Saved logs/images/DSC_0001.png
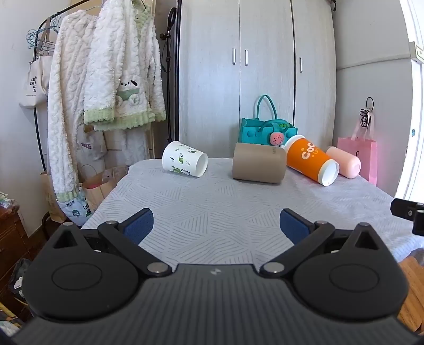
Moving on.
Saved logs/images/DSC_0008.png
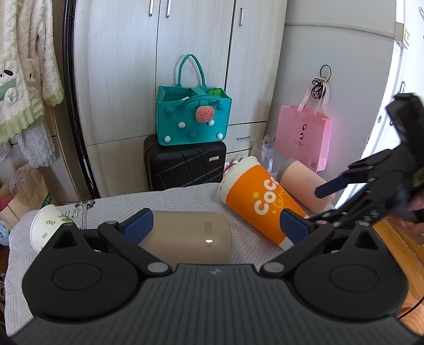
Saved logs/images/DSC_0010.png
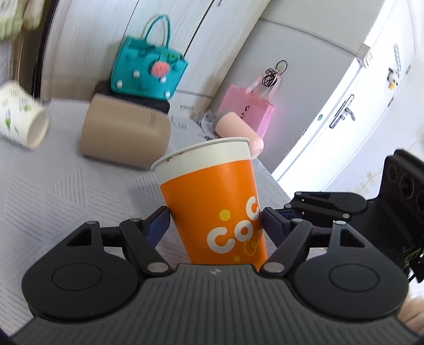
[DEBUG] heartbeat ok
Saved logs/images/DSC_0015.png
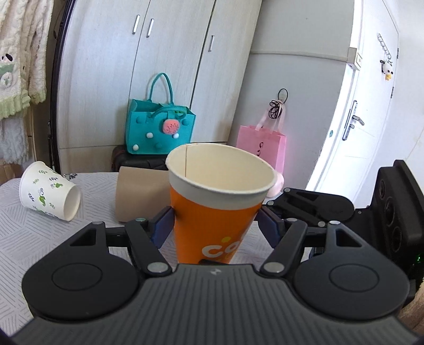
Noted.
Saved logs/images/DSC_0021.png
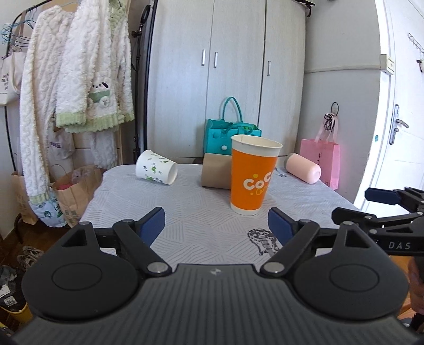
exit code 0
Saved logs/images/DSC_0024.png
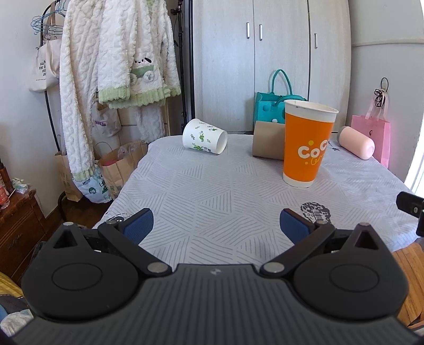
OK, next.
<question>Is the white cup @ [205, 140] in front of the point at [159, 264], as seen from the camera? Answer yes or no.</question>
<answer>no</answer>
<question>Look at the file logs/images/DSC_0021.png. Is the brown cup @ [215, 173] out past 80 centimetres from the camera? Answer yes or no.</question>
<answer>no</answer>
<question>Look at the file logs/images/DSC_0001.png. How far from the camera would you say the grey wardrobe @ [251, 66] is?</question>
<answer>approximately 102.1 centimetres</answer>
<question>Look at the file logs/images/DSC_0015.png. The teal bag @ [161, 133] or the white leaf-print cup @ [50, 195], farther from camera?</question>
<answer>the teal bag</answer>
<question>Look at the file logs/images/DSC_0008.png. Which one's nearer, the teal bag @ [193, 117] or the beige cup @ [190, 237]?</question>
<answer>the beige cup</answer>
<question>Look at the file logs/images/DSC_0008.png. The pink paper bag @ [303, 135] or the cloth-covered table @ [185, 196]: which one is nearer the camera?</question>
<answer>the cloth-covered table</answer>
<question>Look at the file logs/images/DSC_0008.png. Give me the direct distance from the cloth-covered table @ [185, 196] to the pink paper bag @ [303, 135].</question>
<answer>approximately 75.5 centimetres</answer>
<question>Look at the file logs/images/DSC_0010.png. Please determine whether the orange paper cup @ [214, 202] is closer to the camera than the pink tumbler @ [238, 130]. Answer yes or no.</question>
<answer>yes</answer>
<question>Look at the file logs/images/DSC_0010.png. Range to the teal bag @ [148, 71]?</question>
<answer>approximately 69.4 centimetres</answer>
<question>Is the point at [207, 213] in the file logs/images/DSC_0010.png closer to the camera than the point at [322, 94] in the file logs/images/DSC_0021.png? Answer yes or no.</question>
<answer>yes</answer>
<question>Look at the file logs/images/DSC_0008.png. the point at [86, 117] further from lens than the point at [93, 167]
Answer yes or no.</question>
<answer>no</answer>
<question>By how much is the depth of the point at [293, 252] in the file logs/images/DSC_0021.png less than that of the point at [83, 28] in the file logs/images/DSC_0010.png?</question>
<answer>46.6 centimetres</answer>
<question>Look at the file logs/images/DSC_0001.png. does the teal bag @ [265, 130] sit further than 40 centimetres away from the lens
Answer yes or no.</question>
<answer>yes</answer>
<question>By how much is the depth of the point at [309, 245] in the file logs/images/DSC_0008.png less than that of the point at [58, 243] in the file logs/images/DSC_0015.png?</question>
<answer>10.1 centimetres</answer>
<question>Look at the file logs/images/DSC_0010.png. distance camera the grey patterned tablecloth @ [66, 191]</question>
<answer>approximately 16.6 centimetres</answer>
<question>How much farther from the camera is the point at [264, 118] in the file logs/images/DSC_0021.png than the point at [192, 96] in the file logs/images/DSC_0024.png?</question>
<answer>21.8 centimetres</answer>
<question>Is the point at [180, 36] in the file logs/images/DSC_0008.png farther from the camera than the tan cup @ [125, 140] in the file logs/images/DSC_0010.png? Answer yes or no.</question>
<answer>yes</answer>
